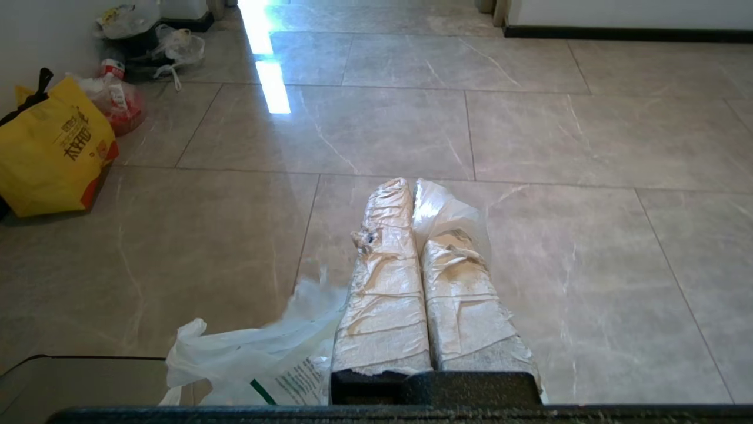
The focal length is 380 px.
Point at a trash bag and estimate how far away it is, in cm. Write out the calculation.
Position in the image: (59, 146)
Endpoints: (59, 83), (59, 211)
Apparent size = 211 − 83 = 128 px
Physical size ≈ 31.5 cm
Distance = focal length × physical size / apparent size = 380 × 31.5 / 128 = 93.5 cm
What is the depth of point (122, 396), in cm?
42.2
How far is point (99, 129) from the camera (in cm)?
101.6
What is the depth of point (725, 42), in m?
1.49
